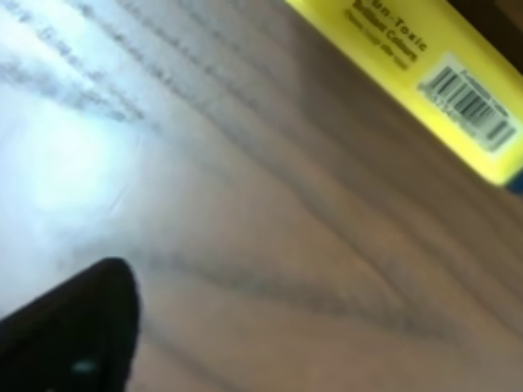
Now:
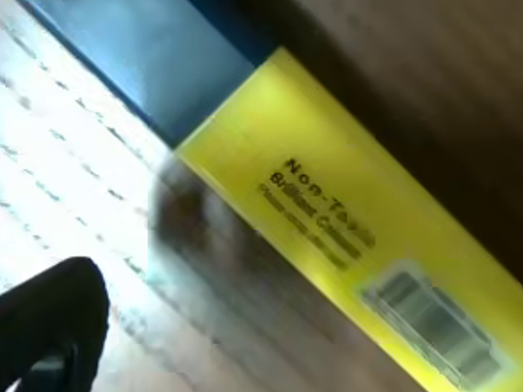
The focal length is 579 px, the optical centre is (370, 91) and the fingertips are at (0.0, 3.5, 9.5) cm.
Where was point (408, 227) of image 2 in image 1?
[449, 37]
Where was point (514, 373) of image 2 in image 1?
out of view
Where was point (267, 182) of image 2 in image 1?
[351, 7]
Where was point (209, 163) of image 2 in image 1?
out of view
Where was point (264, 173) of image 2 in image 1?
[348, 1]
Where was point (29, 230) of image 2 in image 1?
[152, 69]
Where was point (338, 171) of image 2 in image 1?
out of view
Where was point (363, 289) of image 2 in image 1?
[419, 82]
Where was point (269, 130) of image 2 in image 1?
out of view
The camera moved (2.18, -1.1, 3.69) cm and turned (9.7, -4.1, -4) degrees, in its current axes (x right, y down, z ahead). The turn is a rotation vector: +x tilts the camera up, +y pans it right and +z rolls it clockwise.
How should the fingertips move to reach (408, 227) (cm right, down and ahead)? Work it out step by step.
Same point in image 1: (449, 37)
Lens distortion: small
With the camera's turn undone = (449, 37) rotated by (-9.7, 4.1, 4) degrees = (492, 142)
Parallax in y = 142 - 227 = -85 px
Pixels from centre = 142 - 91 = 51 px
Depth = (focal length · move down - pixels from centre · move ahead) / parallax = (579 · (-1.1) - 51 · 3.69) / (-85) = (-636.9 - 188.19) / (-85) = -825.09 / (-85) = 9.7 cm
Right of the camera = (x - centre x) · depth / focal length = (408 - 370) · 9.7 / 579 = 0.6 cm
Down from the camera = (y - centre y) · depth / focal length = (227 - 91) · 9.7 / 579 = 2.3 cm
Offset = (right, down, depth) - fingertips = (0.6, 2.3, 9.7) - (0.0, 3.5, 9.5) = (0.6, -1.2, 0.2) cm
Is that point where the fingertips would close? maybe
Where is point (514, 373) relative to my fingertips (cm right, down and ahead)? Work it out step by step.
Same point in image 1: out of view, so can't triangulate
Depth ≈ 10.0 cm
Right of the camera = (x - centre x) · depth / focal length = (514 - 370) · 10.0 / 579 = 2.5 cm
Down from the camera = (y - centre y) · depth / focal length = (373 - 91) · 10.0 / 579 = 4.9 cm
Offset = (right, down, depth) - fingertips = (2.5, 4.9, 10.0) - (0.0, 3.5, 9.5) = (2.5, 1.4, 0.5) cm
Is that point where the fingertips would close? maybe
